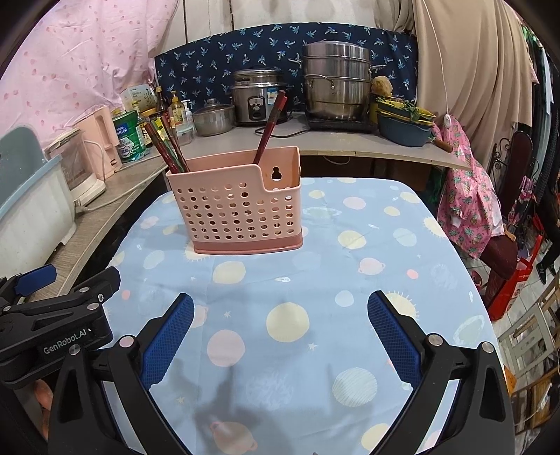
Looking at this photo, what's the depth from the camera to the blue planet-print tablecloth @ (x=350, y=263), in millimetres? Approximately 311 mm.
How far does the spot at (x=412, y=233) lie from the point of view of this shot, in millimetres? I'd say 347 mm.
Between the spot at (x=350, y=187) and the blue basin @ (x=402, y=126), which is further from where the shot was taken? I'd go with the blue basin @ (x=402, y=126).
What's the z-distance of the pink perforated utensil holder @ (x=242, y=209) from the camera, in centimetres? Approximately 29.4 cm.
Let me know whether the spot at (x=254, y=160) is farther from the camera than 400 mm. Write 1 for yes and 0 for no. 0
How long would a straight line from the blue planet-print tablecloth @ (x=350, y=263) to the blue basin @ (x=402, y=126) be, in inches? That's roughly 23.6 in.
